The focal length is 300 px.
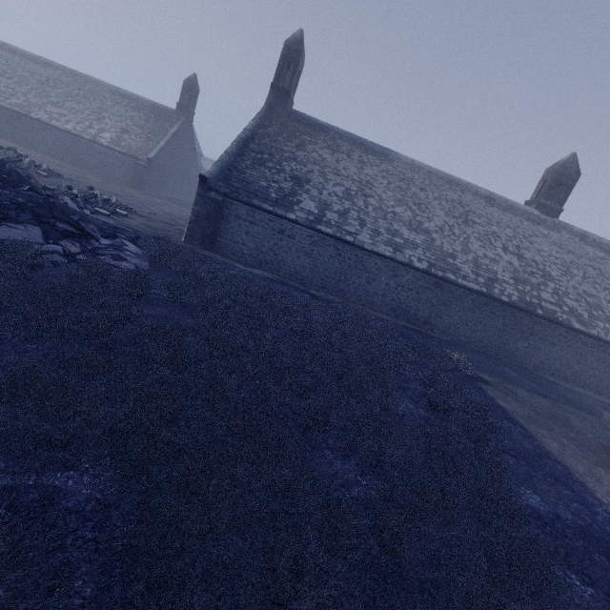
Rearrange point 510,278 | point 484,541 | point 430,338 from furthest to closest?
point 510,278
point 430,338
point 484,541

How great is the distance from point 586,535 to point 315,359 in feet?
17.2

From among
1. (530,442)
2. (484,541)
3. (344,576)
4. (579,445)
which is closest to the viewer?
(344,576)

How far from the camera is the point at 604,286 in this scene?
18.4m

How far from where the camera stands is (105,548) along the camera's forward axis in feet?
8.15

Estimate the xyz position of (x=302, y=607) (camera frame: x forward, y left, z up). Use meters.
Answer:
(2.24, 0.02, -2.22)

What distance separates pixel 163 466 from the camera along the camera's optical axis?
2859 millimetres

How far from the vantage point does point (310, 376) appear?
607 centimetres

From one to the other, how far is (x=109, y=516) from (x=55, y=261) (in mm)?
6313

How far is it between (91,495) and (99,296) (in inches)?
145

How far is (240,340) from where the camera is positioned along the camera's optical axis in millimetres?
6395

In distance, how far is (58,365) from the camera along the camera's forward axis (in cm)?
379

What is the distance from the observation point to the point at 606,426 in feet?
37.3

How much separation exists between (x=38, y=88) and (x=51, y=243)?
36164mm

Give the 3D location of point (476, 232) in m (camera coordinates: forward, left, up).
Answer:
(17.73, -9.95, 4.24)

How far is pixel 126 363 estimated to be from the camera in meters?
4.15

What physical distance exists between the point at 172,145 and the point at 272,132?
20.1 m

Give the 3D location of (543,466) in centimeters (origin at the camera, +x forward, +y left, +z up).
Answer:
(658, -515, -349)

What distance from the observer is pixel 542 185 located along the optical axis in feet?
68.6

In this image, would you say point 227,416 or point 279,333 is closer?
point 227,416

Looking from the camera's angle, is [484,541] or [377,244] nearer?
[484,541]

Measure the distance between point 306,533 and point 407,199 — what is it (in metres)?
17.8
